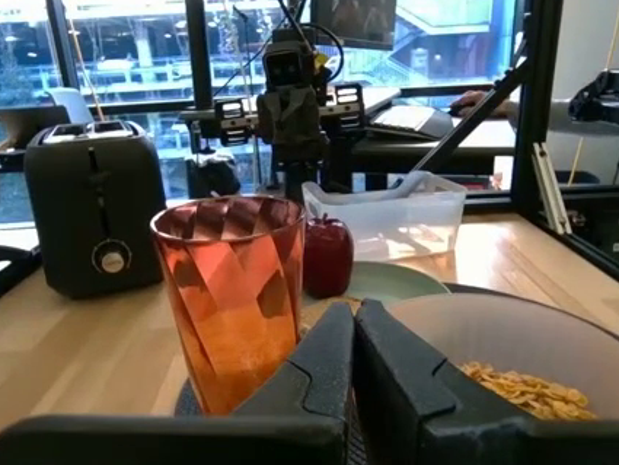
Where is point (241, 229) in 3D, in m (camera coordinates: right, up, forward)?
(-0.043, 0.002, 0.293)

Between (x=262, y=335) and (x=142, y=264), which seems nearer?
(x=262, y=335)

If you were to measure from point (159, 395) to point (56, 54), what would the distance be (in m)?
3.408

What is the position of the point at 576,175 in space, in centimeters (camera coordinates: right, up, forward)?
(187.8, 39.9, 333.8)

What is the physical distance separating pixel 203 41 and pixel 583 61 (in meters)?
2.937

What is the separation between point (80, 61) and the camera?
3.070m

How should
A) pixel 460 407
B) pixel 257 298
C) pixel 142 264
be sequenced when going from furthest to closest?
pixel 142 264 → pixel 257 298 → pixel 460 407

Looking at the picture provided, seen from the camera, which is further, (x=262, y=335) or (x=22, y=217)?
(x=22, y=217)

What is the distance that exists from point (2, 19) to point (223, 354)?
3.693 meters

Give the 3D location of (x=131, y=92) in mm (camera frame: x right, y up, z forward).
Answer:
(-1219, 955, 3208)

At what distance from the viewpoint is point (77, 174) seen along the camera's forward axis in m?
0.479

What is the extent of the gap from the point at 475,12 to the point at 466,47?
232 mm

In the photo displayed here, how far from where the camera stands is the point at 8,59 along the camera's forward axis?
3.102 metres

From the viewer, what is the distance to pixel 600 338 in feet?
0.977

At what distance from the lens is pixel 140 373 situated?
1.296 feet

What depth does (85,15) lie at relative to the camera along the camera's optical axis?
305.8 cm

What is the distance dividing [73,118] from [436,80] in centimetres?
243.6

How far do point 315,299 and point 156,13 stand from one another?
3.151 metres

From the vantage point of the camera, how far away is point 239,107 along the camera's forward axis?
58.9 cm

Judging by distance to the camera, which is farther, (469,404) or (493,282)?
(493,282)

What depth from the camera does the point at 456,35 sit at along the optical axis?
3.358 metres

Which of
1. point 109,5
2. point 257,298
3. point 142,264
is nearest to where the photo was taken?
point 257,298

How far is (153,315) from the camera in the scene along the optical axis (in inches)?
19.33
